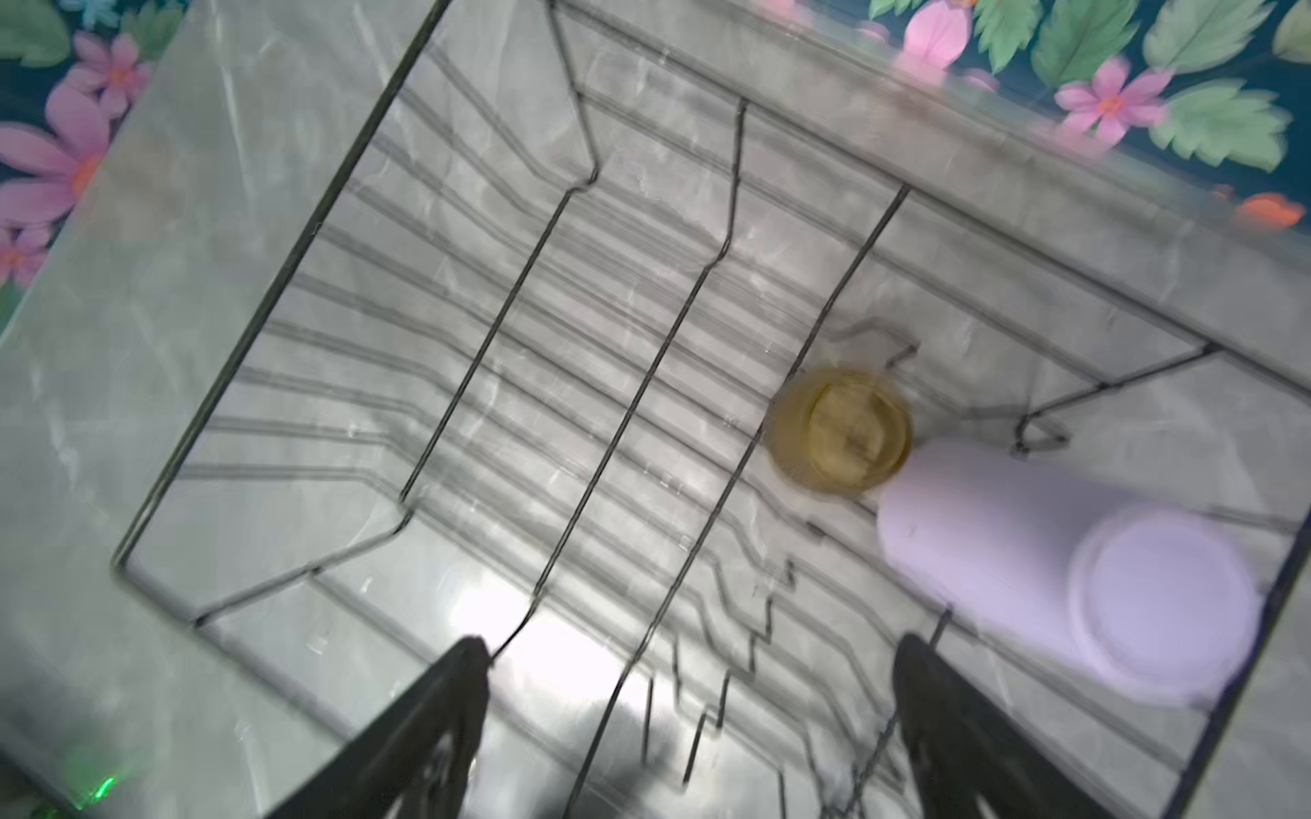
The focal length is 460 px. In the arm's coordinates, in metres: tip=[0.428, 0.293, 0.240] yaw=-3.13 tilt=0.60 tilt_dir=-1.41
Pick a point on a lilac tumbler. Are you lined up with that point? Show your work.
Lilac tumbler: pixel (1113, 578)
Going straight down, the gripper lands at: (714, 520)
Offset right in the picture ≈ 0.133 m
Offset up in the picture ≈ 0.001 m
Picture right, in the arm's axes = (cos(yaw), sin(yaw)) = (cos(-3.13), sin(-3.13)) = (-1.000, -0.012)
Picture up, in the arm's axes = (-sin(yaw), cos(yaw)) = (0.012, -1.000)
Move = offset right · picture right + offset up · picture up = 0.133 · (-1.000, -0.012) + 0.001 · (0.012, -1.000) = (-0.133, -0.003) m
Goal = tip + move = (0.428, 0.293) + (-0.133, -0.003) = (0.295, 0.290) m
Distance to move = √((-0.133)² + (-0.003)²) = 0.133 m
Lined up (within 0.02 m)? 0.133 ≥ 0.02, so no
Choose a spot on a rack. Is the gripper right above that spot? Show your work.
Rack: pixel (516, 353)
Going straight down, the gripper lands at: (714, 520)
Offset right in the picture ≈ -0.140 m
Offset up in the picture ≈ 0.110 m
Picture right, in the arm's axes = (cos(yaw), sin(yaw)) = (cos(-3.13), sin(-3.13)) = (-1.000, -0.012)
Picture up, in the arm's axes = (-sin(yaw), cos(yaw)) = (0.012, -1.000)
Move = offset right · picture right + offset up · picture up = -0.140 · (-1.000, -0.012) + 0.110 · (0.012, -1.000) = (0.141, -0.108) m
Goal = tip + move = (0.428, 0.293) + (0.141, -0.108) = (0.569, 0.185) m
Distance to move = √(0.141² + (-0.108)²) = 0.178 m
Lined up (within 0.02 m)? 0.178 ≥ 0.02, so no
